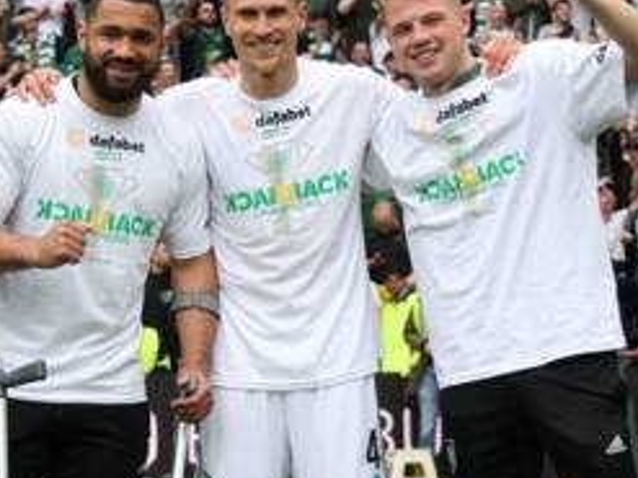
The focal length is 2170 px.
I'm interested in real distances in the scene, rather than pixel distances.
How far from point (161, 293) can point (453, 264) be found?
1271cm

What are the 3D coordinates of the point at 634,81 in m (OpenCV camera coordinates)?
(0.96, -0.48, 6.76)

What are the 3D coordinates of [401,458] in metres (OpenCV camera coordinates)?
(0.69, 1.82, 18.02)

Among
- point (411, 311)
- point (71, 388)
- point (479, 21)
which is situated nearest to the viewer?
point (71, 388)

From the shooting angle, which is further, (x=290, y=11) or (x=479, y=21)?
(x=479, y=21)

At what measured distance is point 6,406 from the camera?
21.5 ft

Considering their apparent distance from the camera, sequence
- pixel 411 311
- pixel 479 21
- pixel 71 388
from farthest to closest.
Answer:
1. pixel 479 21
2. pixel 411 311
3. pixel 71 388

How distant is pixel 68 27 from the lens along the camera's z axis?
77.2ft

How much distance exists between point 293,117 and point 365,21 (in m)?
17.2

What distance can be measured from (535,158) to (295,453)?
3.96 feet

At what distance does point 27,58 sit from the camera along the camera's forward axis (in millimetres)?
22866

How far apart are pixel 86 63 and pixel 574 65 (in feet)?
4.91

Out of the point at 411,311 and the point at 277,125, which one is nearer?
the point at 277,125

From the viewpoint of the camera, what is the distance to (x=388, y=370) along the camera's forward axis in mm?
19220

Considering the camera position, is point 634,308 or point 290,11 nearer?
point 290,11

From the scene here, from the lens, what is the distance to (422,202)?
680 cm

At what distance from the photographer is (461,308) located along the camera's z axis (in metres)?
6.66

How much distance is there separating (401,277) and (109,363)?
12.9 m

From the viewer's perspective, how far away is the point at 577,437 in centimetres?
647

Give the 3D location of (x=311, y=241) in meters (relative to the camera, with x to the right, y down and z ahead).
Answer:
(-0.02, 0.01, 6.88)

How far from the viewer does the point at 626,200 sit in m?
22.7

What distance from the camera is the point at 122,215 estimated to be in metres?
6.74

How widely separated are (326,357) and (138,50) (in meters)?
1.13
